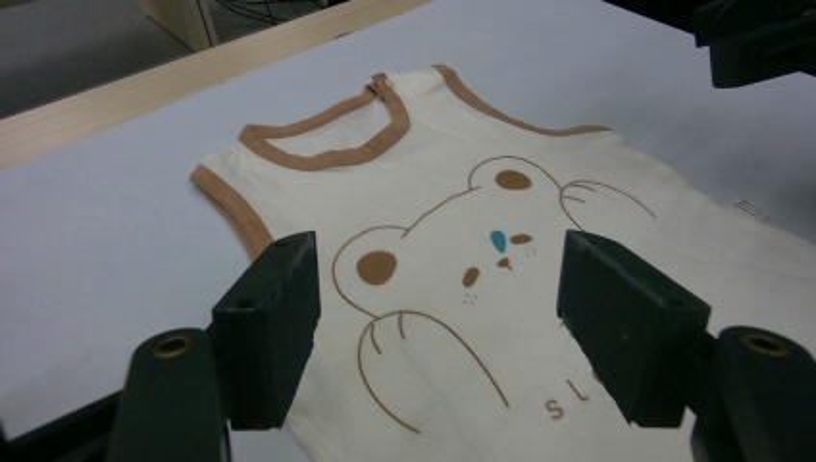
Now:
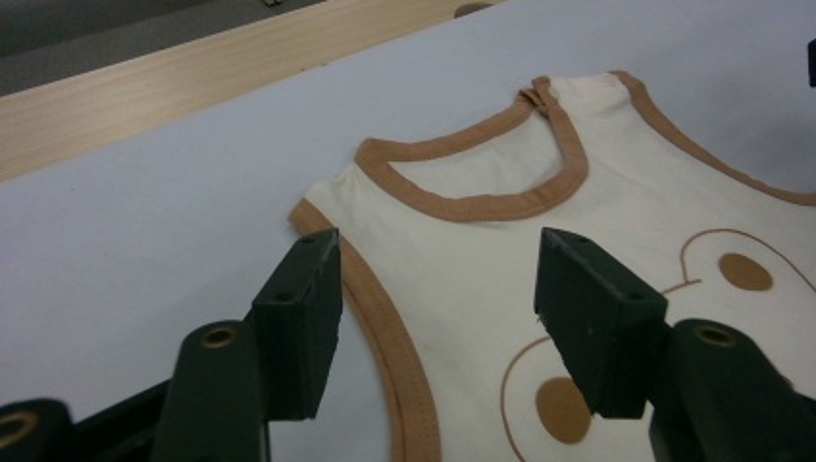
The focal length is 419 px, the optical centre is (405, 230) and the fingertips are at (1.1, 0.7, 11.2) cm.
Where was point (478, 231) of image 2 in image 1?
[326, 174]
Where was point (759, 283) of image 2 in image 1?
[521, 185]
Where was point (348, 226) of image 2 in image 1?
[231, 178]
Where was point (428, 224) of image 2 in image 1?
[290, 173]
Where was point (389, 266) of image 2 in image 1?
[260, 199]
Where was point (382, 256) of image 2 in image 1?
[255, 194]
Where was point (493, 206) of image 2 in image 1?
[337, 158]
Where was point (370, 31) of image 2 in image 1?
[262, 60]
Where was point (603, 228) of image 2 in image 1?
[418, 164]
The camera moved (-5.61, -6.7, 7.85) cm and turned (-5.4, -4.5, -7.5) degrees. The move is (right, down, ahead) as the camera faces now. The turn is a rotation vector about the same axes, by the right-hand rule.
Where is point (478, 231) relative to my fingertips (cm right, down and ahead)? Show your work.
Same point in image 1: (326, 174)
Lens distortion: small
With the camera's turn undone = (326, 174) rotated by (5.4, 4.5, 7.5) degrees = (369, 126)
Parallax in x = 369 - 478 = -109 px
Pixels from centre = 369 - 405 = -36 px
Depth = (focal length · move right - pixels from centre · move ahead) / parallax = (419 · (-5.61) - (-36) · 7.85) / (-109) = (-2350.59 - (-282.6)) / (-109) = -2067.99 / (-109) = 19.0 cm
Right of the camera = (x - centre x) · depth / focal length = (478 - 405) · 19.0 / 419 = 3.3 cm
Down from the camera = (y - centre y) · depth / focal length = (231 - 230) · 19.0 / 419 = 0.0 cm
Offset = (right, down, depth) - fingertips = (3.3, 0.0, 19.0) - (1.1, 0.7, 11.2) = (2.2, -0.7, 7.8) cm
Between the fingers? no
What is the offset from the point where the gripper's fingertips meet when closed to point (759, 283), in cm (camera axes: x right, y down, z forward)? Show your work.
Same point in image 1: (521, 185)
Lens distortion: small
With the camera's turn undone = (521, 185) rotated by (5.4, 4.5, 7.5) degrees = (567, 161)
Parallax in x = 567 - 759 = -192 px
Pixels from centre = 567 - 405 = 162 px
Depth = (focal length · move right - pixels from centre · move ahead) / parallax = (419 · (-5.61) - 162 · 7.85) / (-192) = (-2350.59 - 1271.7) / (-192) = -3622.29 / (-192) = 18.9 cm
Right of the camera ≈ 16.2 cm
Down from the camera ≈ 2.4 cm
Offset = (right, down, depth) - fingertips = (16.2, 2.4, 18.9) - (1.1, 0.7, 11.2) = (15.1, 1.7, 7.7) cm
Between the fingers? no
